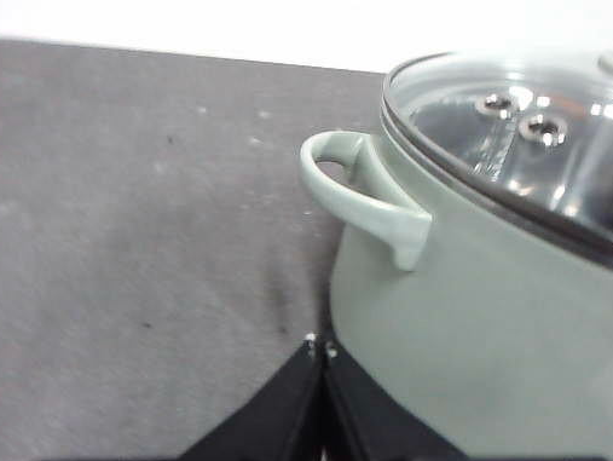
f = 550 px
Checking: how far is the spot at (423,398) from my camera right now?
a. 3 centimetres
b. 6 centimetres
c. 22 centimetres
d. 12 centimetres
c. 22 centimetres
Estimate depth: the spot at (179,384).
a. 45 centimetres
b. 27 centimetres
b. 27 centimetres
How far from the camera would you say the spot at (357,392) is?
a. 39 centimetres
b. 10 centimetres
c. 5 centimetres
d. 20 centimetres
b. 10 centimetres
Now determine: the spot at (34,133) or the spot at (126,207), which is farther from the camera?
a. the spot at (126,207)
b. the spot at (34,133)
b. the spot at (34,133)
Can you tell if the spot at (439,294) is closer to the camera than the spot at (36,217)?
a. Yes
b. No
a. Yes
